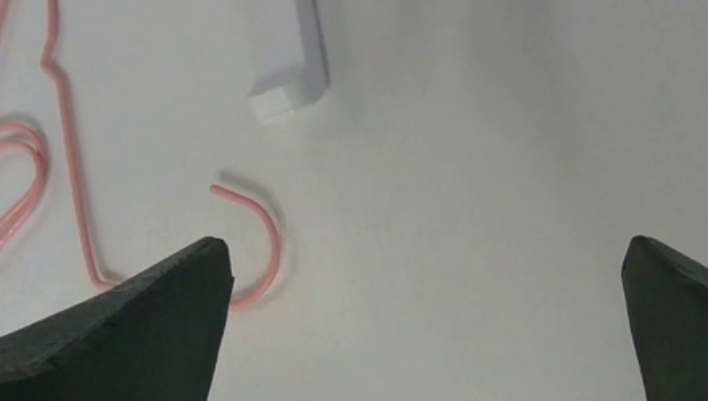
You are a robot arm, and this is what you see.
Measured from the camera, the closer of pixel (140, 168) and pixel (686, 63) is pixel (686, 63).
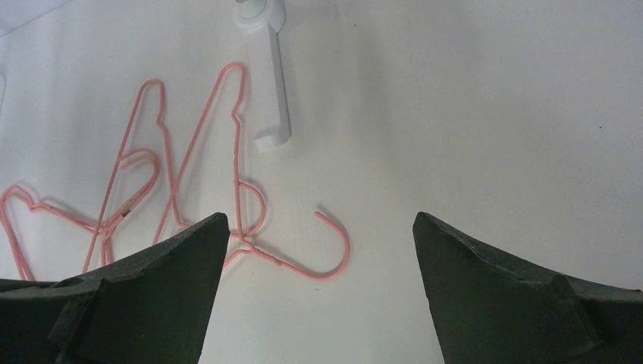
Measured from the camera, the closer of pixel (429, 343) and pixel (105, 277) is pixel (105, 277).
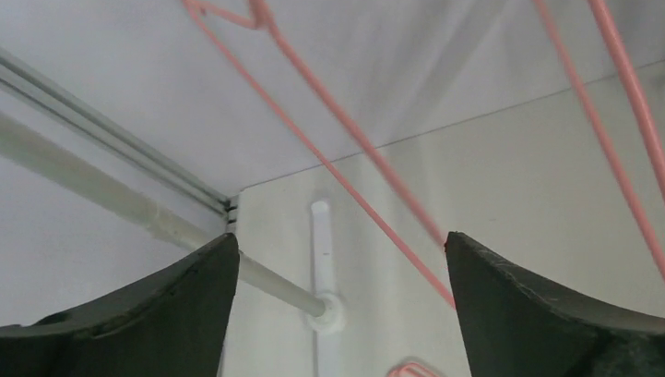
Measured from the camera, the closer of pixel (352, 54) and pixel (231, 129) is pixel (352, 54).
